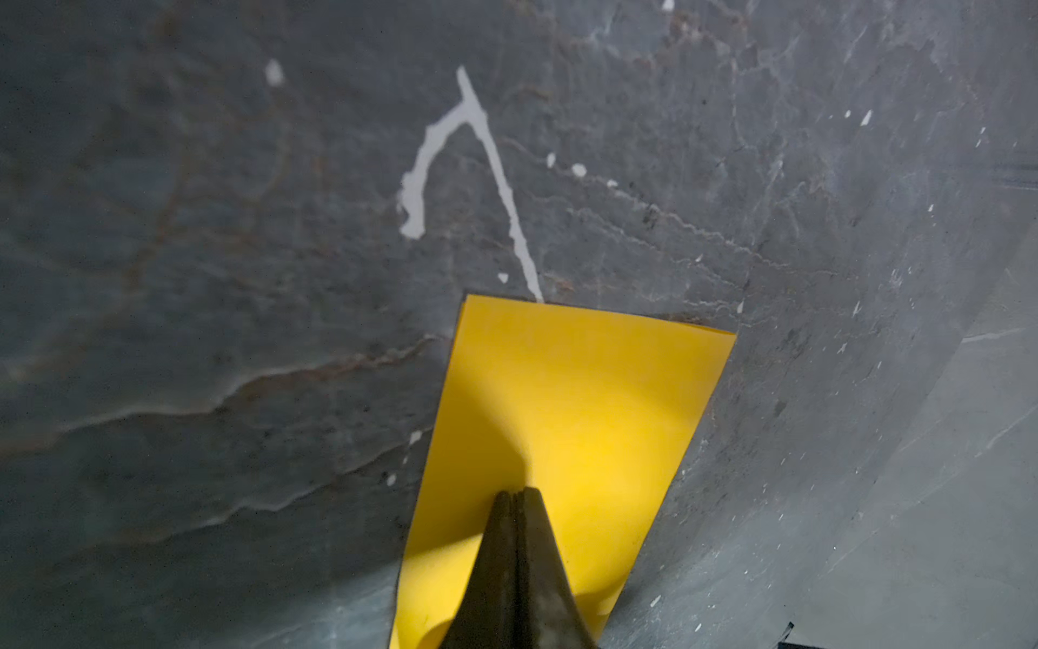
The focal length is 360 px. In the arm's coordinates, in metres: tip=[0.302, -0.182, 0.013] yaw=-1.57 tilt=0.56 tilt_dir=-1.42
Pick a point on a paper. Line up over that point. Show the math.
Paper: at (589, 393)
Spot straight below the gripper: (507, 507)
Offset right in the picture ≈ 0.025 m
Offset up in the picture ≈ 0.026 m
Picture right, in the arm's axes = (cos(yaw), sin(yaw)) = (cos(-1.57), sin(-1.57)) = (0.001, -1.000)
Picture up, in the arm's axes = (-sin(yaw), cos(yaw)) = (1.000, 0.001)
Move = offset right × picture right + offset up × picture up = 0.025 × (0.001, -1.000) + 0.026 × (1.000, 0.001) = (0.026, -0.025) m
Target = tip + move = (0.302, -0.182) + (0.026, -0.025) = (0.328, -0.207) m
Distance to move = √(0.026² + (-0.025)²) = 0.036 m
Lined up before the move (within 0.02 m)? 0.036 ≥ 0.02, so no
